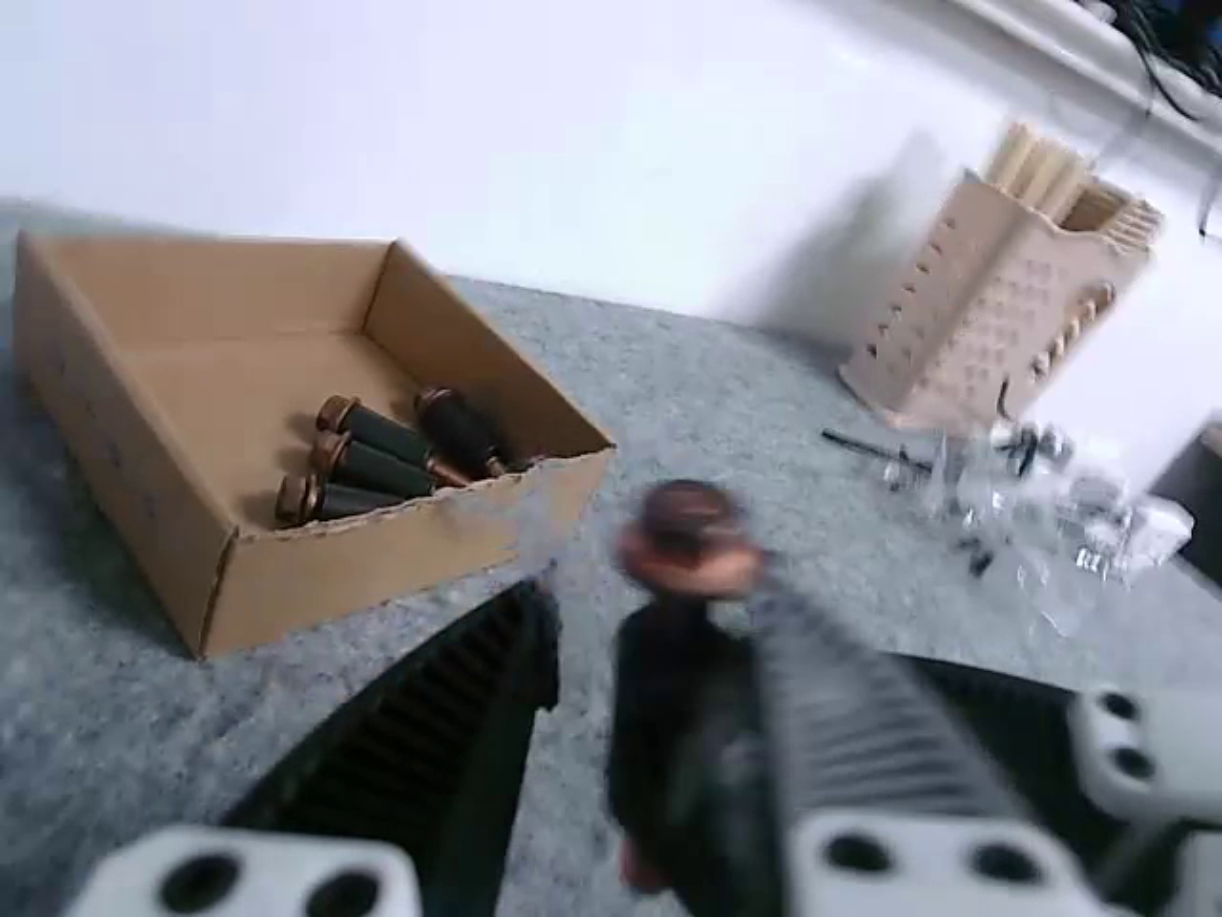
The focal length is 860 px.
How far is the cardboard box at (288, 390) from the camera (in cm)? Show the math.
Real size ≈ 15.5 cm
Edges: (79, 461), (484, 324)
Apparent size = √((484 - 79)² + (461 - 324)²) = 428 px
Distance from the camera = focal length × real size / apparent size = 860 × 15.5 / 428 = 31.1 cm
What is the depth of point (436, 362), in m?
0.378
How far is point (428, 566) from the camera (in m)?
0.283
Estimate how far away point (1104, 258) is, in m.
0.545
